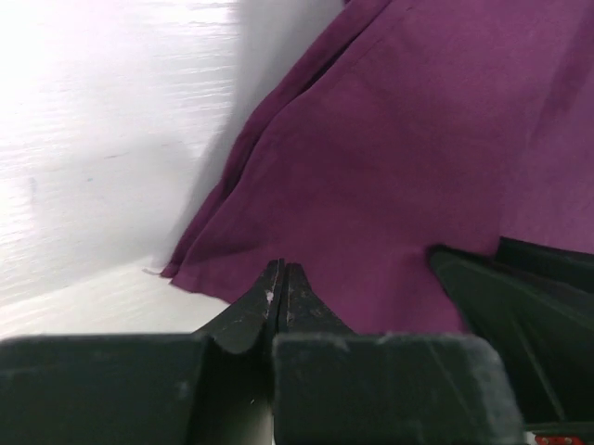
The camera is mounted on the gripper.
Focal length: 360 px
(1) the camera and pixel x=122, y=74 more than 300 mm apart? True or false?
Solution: false
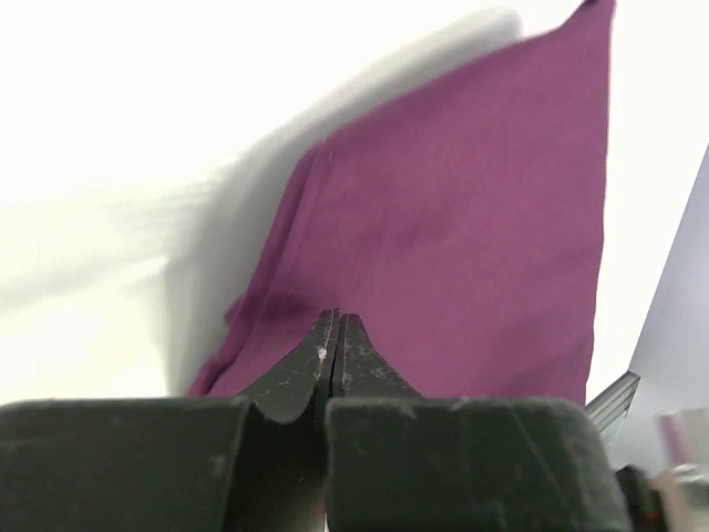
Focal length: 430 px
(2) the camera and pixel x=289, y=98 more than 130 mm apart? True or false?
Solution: true
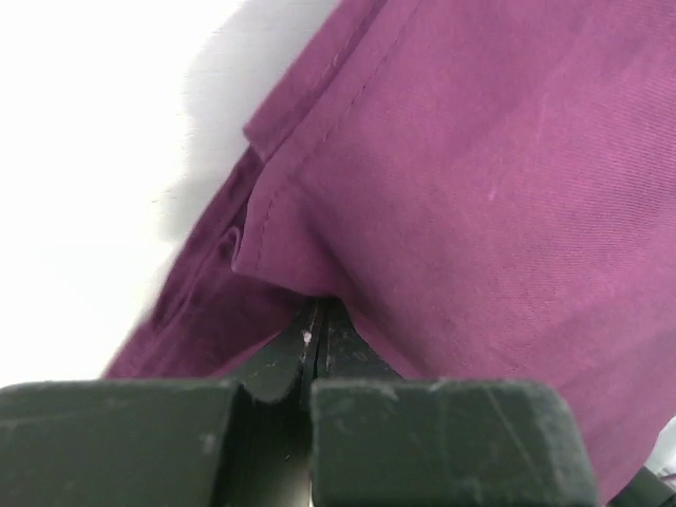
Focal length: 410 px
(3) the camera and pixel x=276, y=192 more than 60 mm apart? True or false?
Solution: true
